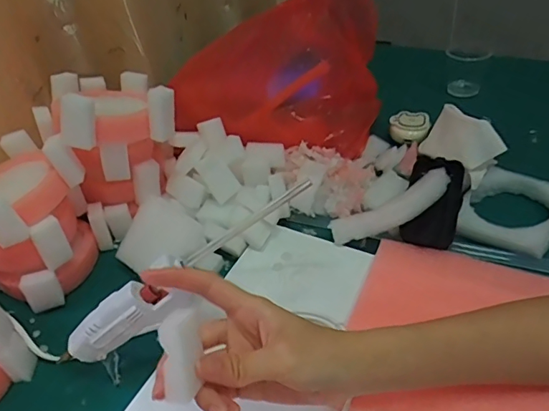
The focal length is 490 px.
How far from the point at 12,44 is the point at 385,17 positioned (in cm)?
95.7

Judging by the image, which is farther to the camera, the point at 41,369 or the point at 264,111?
the point at 264,111

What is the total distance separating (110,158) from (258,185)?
0.15m

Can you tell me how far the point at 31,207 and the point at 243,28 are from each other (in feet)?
0.94

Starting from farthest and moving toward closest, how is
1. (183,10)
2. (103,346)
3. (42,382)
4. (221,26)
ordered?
1. (221,26)
2. (183,10)
3. (42,382)
4. (103,346)

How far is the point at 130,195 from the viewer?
526 mm

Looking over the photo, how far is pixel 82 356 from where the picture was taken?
38.0cm

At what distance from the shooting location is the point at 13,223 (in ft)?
1.38

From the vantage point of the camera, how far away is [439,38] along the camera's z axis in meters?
1.19

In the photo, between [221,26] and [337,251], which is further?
[221,26]

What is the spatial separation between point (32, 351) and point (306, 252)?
0.26m

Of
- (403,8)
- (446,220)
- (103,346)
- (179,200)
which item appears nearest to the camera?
(103,346)

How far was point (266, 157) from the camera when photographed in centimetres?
53.3

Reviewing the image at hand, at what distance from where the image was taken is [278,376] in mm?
269

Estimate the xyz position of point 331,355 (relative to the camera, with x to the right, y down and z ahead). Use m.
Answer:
(0.034, 0.089, 0.288)

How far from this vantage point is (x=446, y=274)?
438mm

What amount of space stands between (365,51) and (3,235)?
0.40 m

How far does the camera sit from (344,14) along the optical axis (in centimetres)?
48.6

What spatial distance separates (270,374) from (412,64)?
71.6cm

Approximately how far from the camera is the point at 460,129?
0.52 m

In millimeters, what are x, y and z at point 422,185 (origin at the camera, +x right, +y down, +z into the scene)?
(149, -20, 487)

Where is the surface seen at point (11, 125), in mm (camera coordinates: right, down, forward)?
(-294, -89, 544)

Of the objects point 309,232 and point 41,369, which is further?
point 309,232
